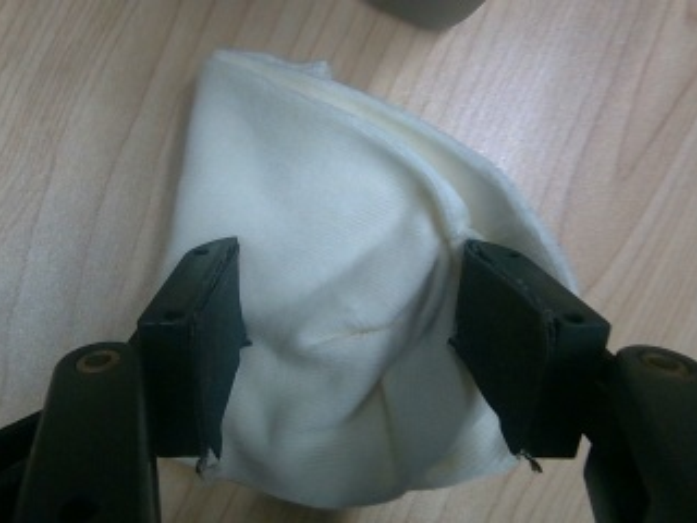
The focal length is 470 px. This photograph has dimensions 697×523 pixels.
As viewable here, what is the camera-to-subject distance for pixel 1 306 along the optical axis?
10.4 cm

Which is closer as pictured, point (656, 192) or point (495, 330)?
point (495, 330)

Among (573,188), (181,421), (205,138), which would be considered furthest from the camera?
(573,188)

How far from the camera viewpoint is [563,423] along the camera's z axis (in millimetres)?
77

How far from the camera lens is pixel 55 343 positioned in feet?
0.350

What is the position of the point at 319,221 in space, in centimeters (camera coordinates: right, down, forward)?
(-0.6, -0.9, 10.0)

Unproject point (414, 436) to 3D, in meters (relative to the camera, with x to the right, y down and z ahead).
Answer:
(0.014, 0.037, 0.101)

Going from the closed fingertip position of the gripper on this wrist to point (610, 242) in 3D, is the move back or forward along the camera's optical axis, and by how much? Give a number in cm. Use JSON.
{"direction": "forward", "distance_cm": 2.1}

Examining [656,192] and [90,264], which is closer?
[90,264]

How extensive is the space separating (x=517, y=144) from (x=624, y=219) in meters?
0.036

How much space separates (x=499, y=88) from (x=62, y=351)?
0.130 metres

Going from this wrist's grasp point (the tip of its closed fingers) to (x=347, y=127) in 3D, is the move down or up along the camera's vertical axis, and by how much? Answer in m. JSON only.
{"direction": "up", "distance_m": 0.034}

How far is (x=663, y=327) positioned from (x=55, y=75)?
171 mm

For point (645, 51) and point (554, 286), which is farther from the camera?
point (645, 51)

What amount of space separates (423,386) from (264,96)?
0.070 meters

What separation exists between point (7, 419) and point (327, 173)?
0.312 feet

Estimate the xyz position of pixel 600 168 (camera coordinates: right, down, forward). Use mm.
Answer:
(68, -25, 134)

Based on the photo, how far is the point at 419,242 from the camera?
0.102 meters

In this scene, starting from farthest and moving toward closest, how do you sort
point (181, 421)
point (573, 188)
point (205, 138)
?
point (573, 188)
point (205, 138)
point (181, 421)

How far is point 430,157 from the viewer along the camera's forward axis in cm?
10.2

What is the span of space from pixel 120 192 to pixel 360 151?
2.33 inches

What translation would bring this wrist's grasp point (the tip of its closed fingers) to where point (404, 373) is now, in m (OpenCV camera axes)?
(0.012, 0.018, -0.009)

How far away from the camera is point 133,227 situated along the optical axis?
110 millimetres

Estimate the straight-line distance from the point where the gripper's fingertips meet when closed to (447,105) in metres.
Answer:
0.055

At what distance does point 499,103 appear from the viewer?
129 mm

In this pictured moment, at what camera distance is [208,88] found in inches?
4.01

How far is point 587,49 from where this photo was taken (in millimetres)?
134
